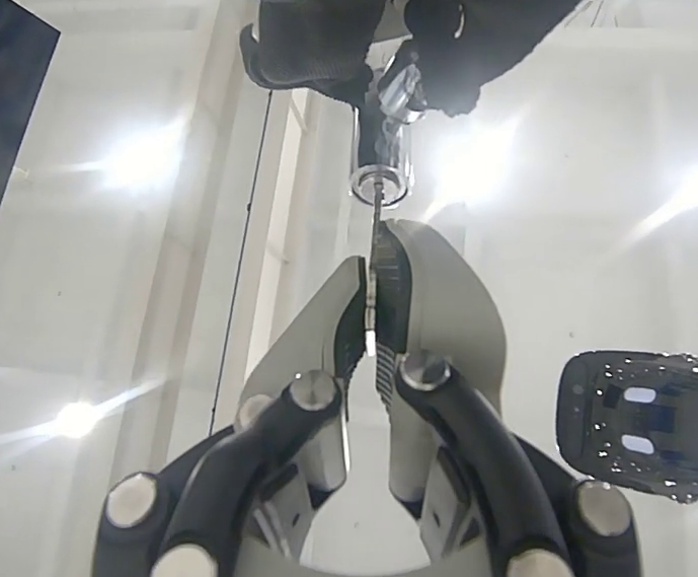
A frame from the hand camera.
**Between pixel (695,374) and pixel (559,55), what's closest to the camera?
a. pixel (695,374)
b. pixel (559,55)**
a

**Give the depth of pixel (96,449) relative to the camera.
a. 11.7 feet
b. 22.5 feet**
a

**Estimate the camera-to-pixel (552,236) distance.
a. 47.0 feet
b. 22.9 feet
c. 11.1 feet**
c

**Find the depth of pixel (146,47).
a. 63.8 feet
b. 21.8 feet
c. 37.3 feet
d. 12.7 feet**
d

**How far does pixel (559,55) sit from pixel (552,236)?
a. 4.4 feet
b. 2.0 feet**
a

